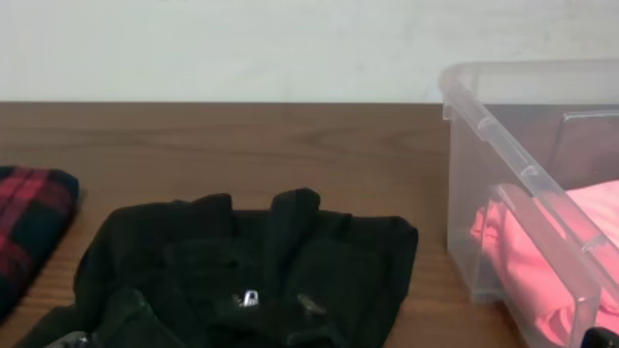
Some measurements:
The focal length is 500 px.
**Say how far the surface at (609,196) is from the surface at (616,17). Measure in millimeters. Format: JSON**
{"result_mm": 343}

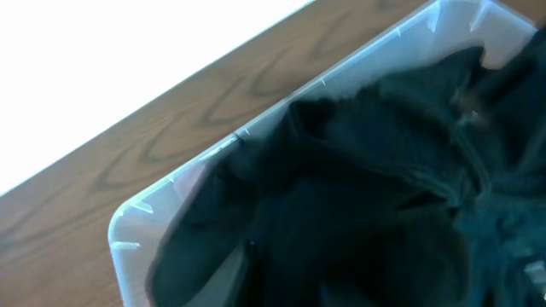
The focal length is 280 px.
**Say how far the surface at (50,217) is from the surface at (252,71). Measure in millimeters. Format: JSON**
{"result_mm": 394}

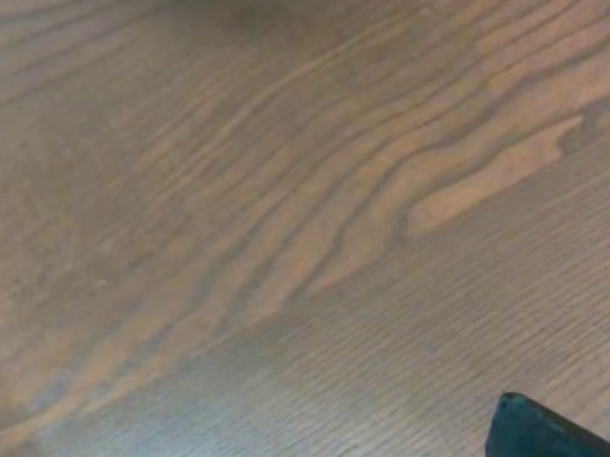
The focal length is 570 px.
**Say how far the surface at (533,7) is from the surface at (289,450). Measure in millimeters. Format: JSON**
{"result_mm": 300}

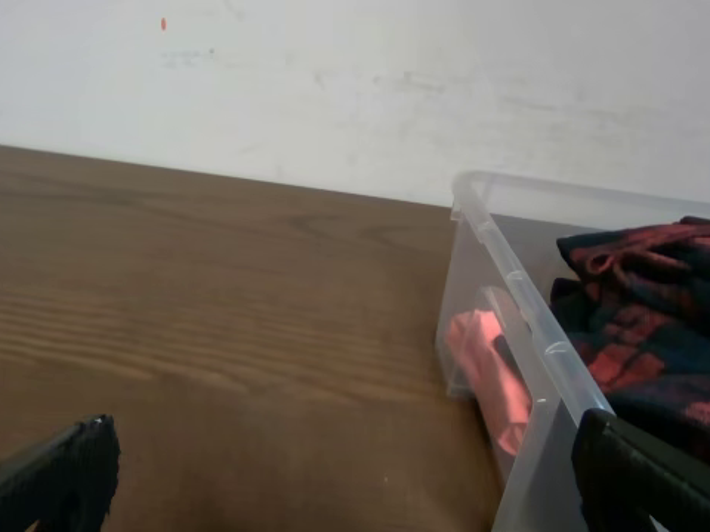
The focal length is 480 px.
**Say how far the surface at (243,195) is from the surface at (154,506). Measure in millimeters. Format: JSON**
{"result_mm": 376}

